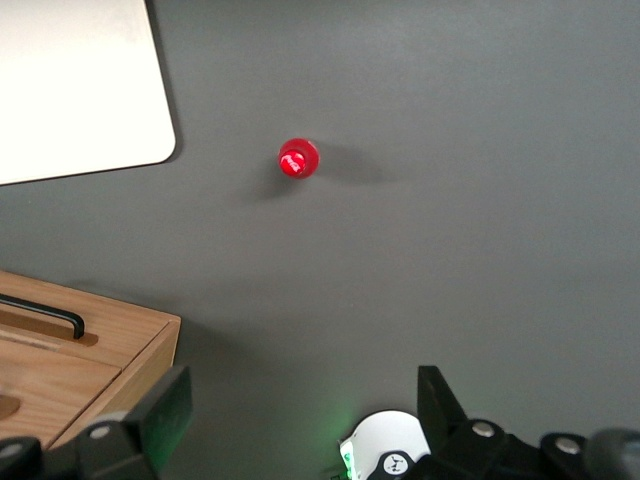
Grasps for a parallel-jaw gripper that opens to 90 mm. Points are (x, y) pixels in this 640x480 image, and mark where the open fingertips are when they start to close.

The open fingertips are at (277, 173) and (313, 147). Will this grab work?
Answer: Yes

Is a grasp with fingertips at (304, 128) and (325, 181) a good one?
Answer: No

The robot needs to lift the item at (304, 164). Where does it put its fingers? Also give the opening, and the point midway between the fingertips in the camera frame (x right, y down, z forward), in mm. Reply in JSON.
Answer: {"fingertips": [[296, 141], [298, 186]], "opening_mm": 51, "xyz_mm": [-31, -89, 451]}

